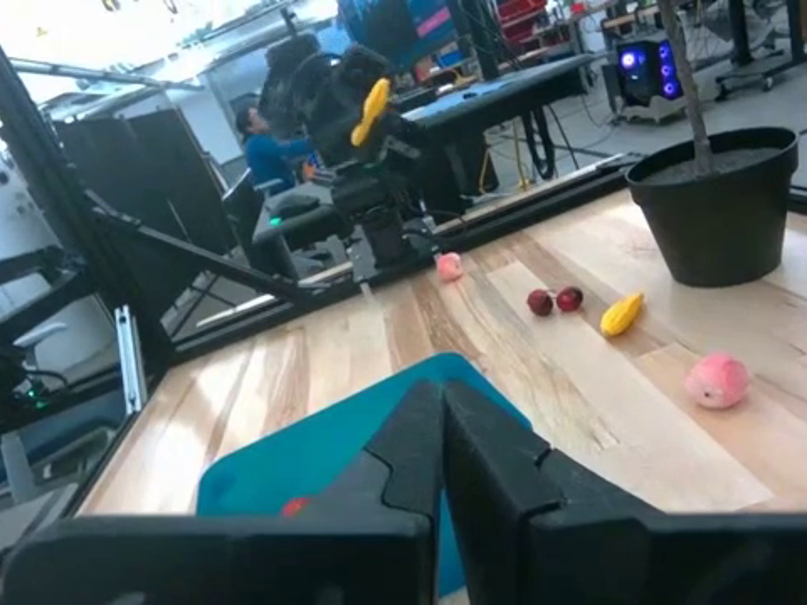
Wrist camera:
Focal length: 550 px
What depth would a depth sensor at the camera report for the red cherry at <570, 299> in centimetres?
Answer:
49.1 cm
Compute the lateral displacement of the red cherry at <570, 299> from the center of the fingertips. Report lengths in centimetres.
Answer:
right 15.4 cm
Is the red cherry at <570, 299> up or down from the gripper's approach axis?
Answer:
down
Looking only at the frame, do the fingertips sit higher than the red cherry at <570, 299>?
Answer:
no
